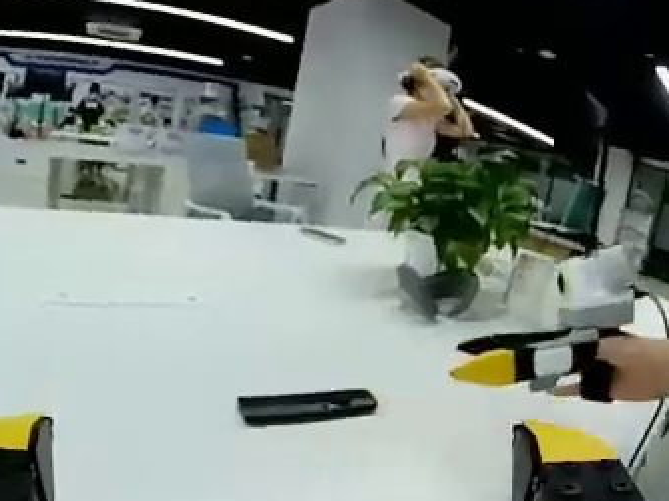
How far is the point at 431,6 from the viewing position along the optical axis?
3.100 m

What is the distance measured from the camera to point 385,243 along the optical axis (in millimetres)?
1258

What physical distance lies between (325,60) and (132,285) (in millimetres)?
3059

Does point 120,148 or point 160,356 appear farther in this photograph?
point 120,148

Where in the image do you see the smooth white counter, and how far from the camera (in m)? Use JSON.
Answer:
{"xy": [28, 360], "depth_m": 0.337}

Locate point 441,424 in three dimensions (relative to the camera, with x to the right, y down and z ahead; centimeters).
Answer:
(11.6, 18.6, 41.4)

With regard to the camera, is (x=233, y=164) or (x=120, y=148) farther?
(x=120, y=148)

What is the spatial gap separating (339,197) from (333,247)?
199.0cm

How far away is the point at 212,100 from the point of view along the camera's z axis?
4372mm

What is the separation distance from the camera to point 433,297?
2.490 ft

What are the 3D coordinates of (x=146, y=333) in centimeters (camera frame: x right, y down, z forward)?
(-22.5, 10.4, 46.8)

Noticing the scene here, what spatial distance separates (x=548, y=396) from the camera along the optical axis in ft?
1.616

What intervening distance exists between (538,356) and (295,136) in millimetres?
3348

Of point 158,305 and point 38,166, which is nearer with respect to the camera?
point 158,305

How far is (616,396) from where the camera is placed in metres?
0.311

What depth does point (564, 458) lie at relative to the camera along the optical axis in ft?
0.282

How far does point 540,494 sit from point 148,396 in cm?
37.0

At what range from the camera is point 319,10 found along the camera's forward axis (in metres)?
3.236
